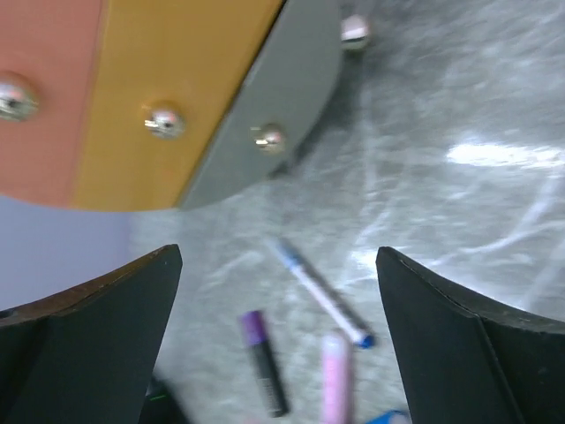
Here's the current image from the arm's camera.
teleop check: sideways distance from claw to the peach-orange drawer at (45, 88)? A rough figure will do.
It's 12cm left.

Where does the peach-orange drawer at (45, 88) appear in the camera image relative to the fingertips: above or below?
In the camera image, the peach-orange drawer at (45, 88) is above the fingertips.

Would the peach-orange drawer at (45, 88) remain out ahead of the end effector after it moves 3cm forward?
yes

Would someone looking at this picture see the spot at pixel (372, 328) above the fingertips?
No.

